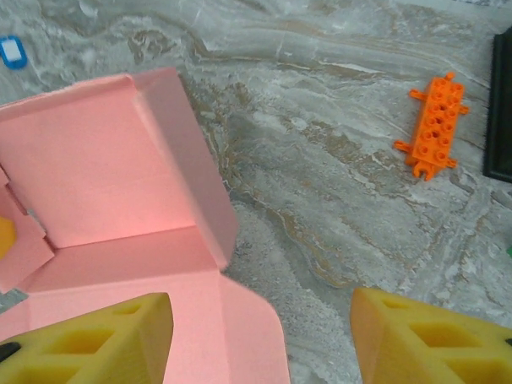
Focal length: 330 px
From the camera's point of view, which way should the gripper move to get away from the orange toy brick at column 434, row 127, left or right?
left
If I flick the orange toy brick at column 434, row 127 sideways toward whichever left-or-right border of the image is farthest, does it go right or left?
left
